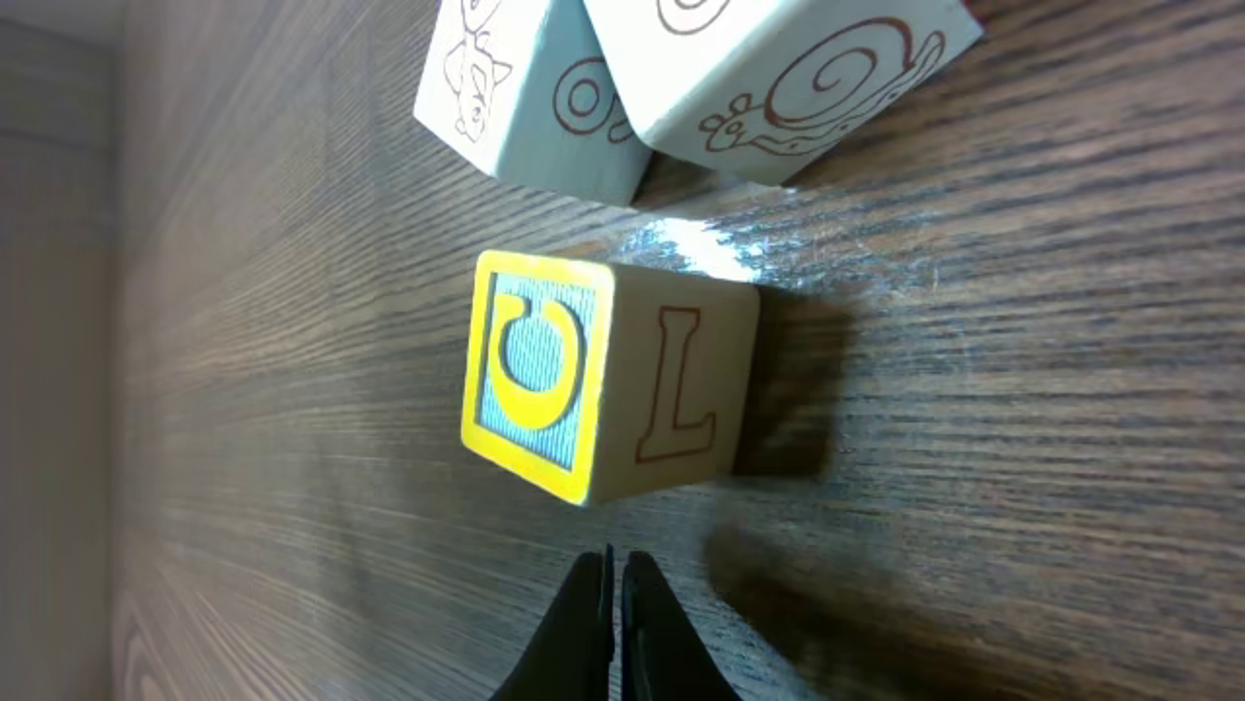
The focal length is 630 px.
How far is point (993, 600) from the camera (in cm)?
7.0
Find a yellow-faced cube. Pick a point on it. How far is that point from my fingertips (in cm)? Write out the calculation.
Where the fingertips would meet: at (614, 581), depth ≈ 9.5 cm
Yellow-faced cube: at (611, 343), depth ≈ 7.1 cm
Ahead = object depth − fingertip depth = 7.1 − 9.5 = -2.4 cm
Right of the fingertips ≈ 0.0 cm
Down from the fingertips ≈ -3.5 cm
Distance = √(ahead² + right² + down²) = √((-2.4)² + 0.0² + (-3.5)²) = 4.2 cm
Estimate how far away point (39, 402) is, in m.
0.60
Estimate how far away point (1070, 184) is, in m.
0.07
